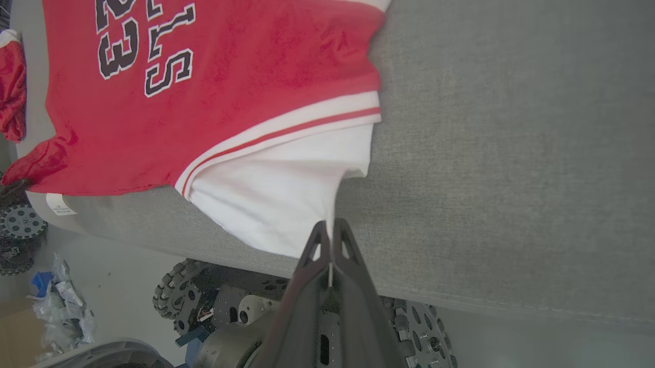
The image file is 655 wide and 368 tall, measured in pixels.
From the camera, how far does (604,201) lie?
0.102 metres

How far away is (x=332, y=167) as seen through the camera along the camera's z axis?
13.4 centimetres

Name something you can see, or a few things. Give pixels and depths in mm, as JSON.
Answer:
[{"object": "white sleeve", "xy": [276, 200], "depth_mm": 141}]

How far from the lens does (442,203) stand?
0.426ft

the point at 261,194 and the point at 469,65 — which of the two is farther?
the point at 261,194

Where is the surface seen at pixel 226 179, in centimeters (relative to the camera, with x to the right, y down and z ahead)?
(-6.1, -0.2, 15.5)

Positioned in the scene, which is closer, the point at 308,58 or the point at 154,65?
the point at 308,58

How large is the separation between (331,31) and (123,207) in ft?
0.809

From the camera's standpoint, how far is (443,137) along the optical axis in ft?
0.414

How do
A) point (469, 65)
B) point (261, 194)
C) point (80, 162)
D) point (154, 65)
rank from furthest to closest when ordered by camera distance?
point (80, 162)
point (154, 65)
point (261, 194)
point (469, 65)

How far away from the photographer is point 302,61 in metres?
0.136

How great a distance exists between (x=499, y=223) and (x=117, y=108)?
297 mm

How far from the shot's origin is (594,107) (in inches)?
3.96

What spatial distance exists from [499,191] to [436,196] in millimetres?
28

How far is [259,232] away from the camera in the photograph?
14.7cm

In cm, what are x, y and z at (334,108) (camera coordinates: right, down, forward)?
(0.4, -3.8, 12.9)

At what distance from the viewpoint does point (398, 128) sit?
0.445 feet

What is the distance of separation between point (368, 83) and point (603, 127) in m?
0.102
